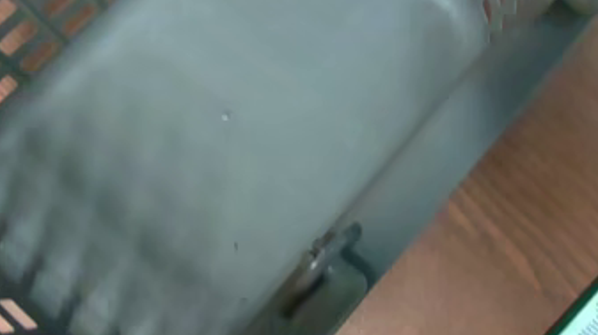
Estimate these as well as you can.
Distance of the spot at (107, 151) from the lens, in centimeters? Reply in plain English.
From the viewpoint of this photo, the spot at (107, 151) is 42.1 cm away.
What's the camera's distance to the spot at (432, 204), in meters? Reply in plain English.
Seen from the camera, the spot at (432, 204) lies at a depth of 0.181 m.
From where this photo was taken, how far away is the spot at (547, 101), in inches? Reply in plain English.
The camera is separated from the spot at (547, 101) by 17.0 in.
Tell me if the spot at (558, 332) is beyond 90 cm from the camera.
no
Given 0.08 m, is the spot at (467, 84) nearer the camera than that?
no
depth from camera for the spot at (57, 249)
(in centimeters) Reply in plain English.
The z-distance from the camera to the spot at (57, 249) is 40.3 cm.
